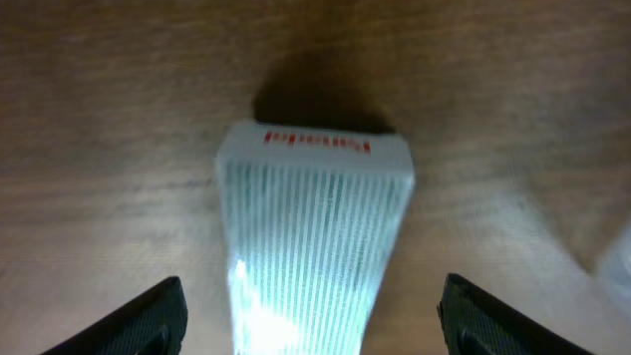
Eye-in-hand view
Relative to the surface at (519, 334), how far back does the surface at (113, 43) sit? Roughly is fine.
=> Approximately 37 millimetres.
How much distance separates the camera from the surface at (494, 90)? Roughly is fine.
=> Approximately 95 millimetres.
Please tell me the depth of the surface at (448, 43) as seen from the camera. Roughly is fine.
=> Approximately 90 millimetres.
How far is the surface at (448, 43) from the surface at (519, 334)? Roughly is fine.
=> Approximately 74 millimetres.
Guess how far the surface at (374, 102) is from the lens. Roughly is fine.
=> Approximately 100 millimetres.
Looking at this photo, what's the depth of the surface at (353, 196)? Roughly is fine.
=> Approximately 83 millimetres.
